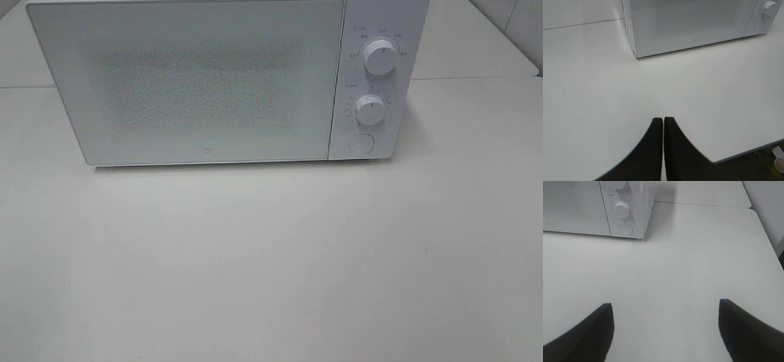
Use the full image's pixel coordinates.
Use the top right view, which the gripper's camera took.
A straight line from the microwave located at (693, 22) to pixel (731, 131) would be 28.1 cm long.
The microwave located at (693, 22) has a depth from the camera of 48.3 cm.
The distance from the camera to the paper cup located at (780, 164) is 126.2 cm.
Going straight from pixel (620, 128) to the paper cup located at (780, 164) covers 132.7 cm.
